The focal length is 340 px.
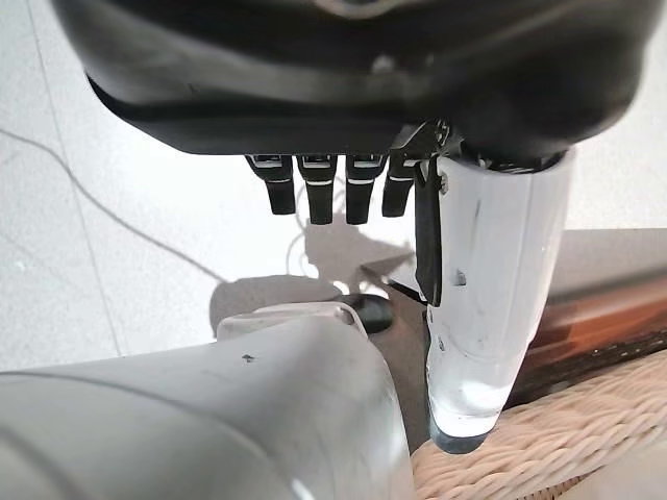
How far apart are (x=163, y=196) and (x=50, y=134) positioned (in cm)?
19.5

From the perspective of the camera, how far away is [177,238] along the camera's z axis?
529 millimetres

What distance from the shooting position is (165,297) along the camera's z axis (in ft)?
1.707

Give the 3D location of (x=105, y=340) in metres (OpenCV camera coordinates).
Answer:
(-0.358, 0.145, 0.509)

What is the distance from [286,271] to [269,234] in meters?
0.064

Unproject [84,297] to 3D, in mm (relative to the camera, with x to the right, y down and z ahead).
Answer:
(-391, 81, 511)

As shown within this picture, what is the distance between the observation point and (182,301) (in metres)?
0.522

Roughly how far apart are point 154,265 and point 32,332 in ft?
0.661

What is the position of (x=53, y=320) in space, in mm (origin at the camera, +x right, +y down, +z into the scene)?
(-435, 115, 506)

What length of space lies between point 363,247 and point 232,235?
0.208 metres

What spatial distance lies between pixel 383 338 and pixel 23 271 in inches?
21.79

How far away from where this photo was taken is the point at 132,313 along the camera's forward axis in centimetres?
51.5

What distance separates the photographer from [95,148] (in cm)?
52.8

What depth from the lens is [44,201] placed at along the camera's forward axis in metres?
0.514

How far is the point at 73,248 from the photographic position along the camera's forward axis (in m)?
0.514

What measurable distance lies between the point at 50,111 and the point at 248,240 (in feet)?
1.198

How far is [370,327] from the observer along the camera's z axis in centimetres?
52.1

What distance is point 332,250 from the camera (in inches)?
21.46
